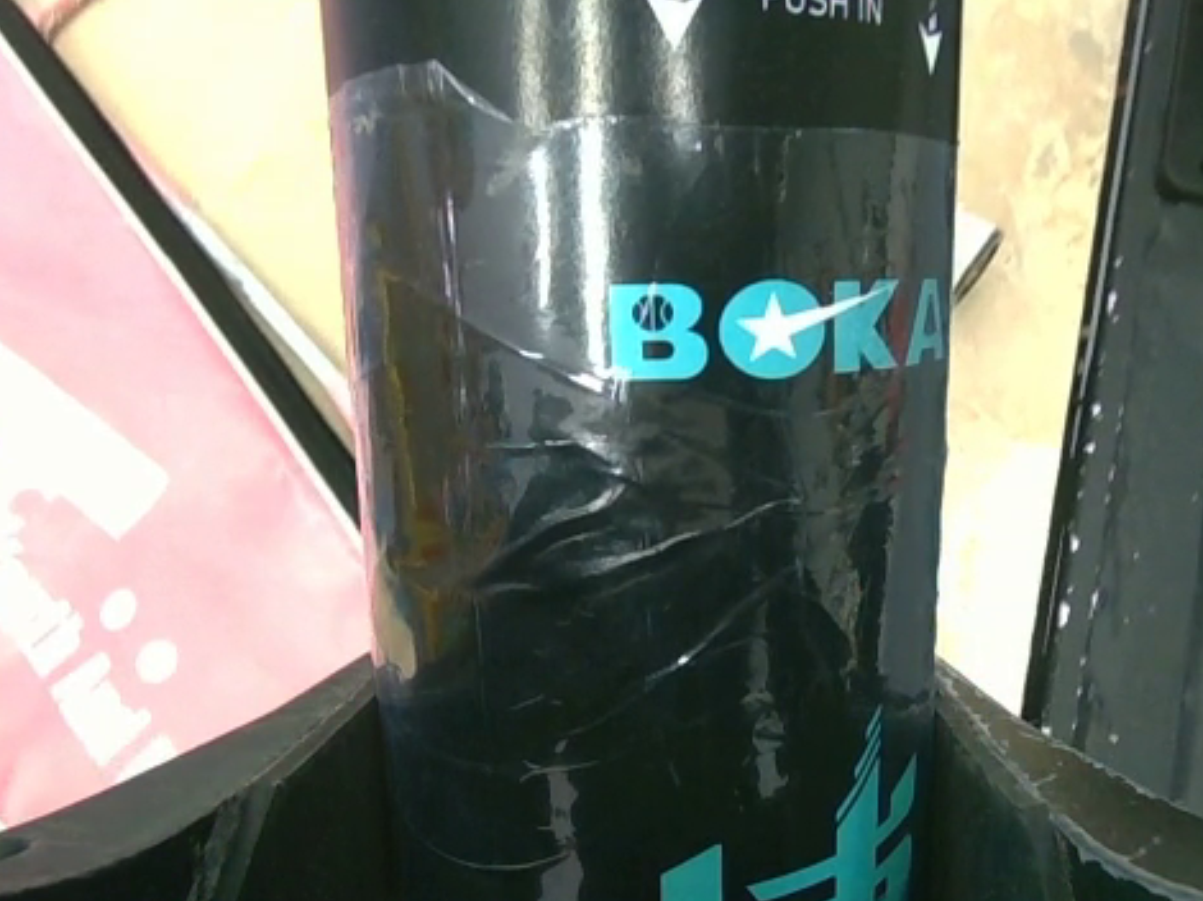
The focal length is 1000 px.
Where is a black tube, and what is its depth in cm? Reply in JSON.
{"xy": [643, 111], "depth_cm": 7.5}
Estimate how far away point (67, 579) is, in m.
0.31
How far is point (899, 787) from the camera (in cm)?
10.1
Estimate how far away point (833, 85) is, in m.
0.08
